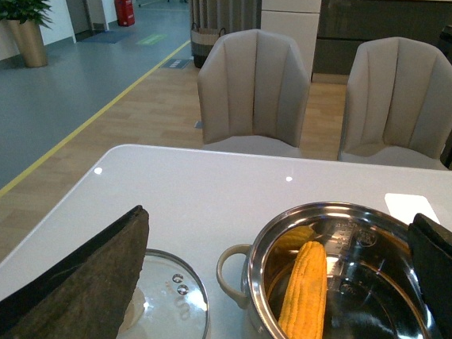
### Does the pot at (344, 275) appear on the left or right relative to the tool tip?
I'd say right.

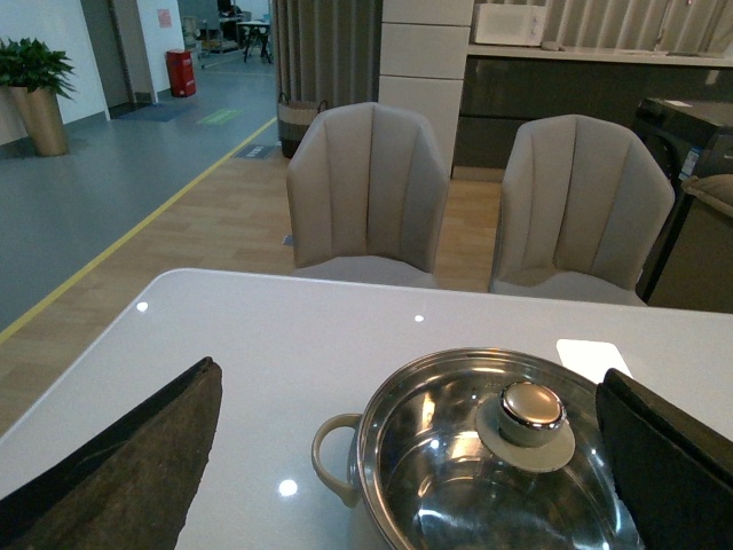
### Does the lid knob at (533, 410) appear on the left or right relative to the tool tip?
I'd say right.

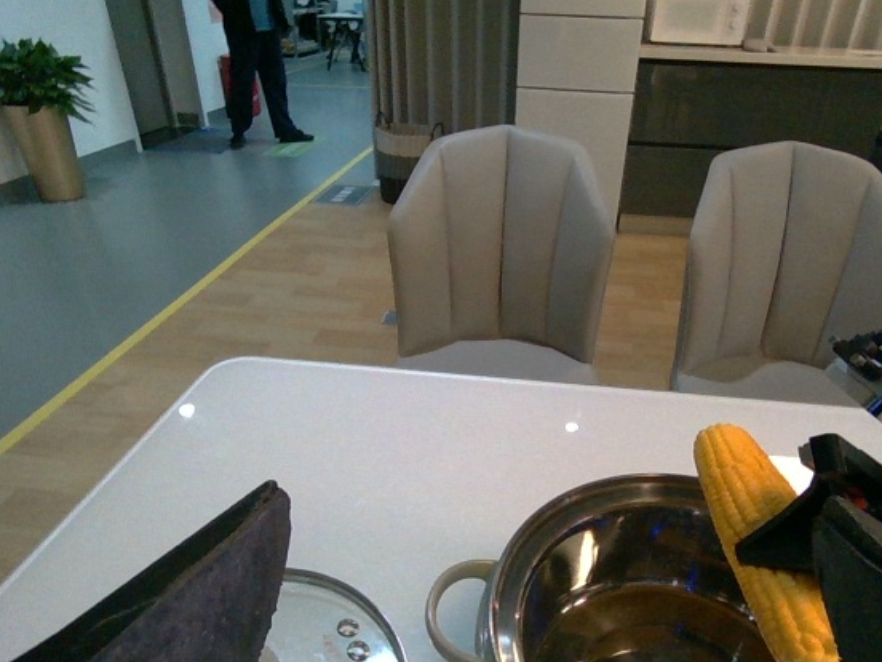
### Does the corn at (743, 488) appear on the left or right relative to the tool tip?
I'd say right.

